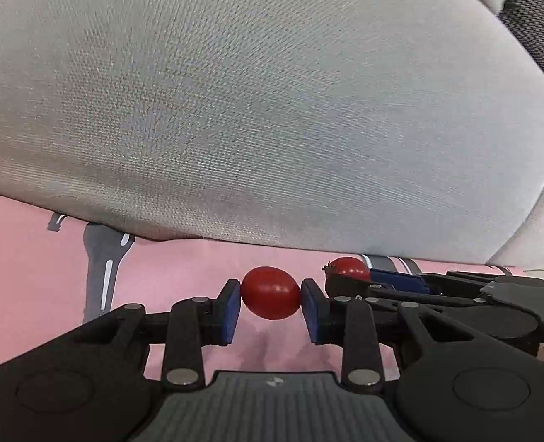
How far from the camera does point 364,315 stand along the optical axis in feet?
0.29

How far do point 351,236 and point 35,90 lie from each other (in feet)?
1.03

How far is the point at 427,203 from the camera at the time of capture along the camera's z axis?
12.09 inches

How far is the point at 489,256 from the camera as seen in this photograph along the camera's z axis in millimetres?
431

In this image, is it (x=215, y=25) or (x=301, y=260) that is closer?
(x=215, y=25)

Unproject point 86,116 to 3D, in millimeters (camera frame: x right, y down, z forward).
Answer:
(-134, -74, 185)

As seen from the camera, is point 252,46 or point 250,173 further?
point 250,173

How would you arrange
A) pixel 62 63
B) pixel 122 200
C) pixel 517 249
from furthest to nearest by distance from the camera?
1. pixel 517 249
2. pixel 122 200
3. pixel 62 63

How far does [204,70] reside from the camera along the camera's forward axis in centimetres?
18.8

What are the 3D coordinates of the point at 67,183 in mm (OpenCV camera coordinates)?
(-168, -29, 214)

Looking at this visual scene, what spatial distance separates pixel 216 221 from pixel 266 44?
0.15 metres

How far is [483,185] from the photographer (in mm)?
313

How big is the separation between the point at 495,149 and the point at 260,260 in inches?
11.60

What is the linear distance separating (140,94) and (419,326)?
20.7cm

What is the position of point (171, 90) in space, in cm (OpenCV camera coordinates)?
(-6.9, -8.8, 19.1)

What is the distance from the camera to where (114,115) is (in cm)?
19.1

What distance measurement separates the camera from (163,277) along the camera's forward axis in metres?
0.23

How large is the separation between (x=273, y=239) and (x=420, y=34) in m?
0.23

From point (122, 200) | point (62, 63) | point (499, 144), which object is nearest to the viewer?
point (62, 63)

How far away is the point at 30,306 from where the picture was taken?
6.55 inches

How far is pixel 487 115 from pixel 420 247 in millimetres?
179

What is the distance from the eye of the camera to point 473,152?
0.28m

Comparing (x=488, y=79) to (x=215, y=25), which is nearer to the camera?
(x=215, y=25)
